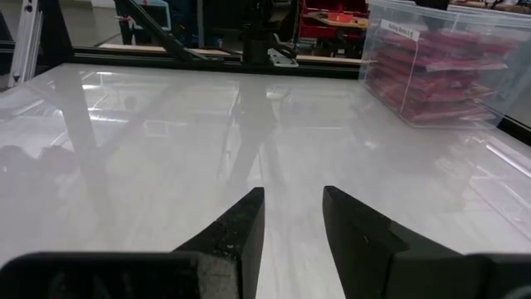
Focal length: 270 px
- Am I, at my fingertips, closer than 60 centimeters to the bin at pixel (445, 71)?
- yes
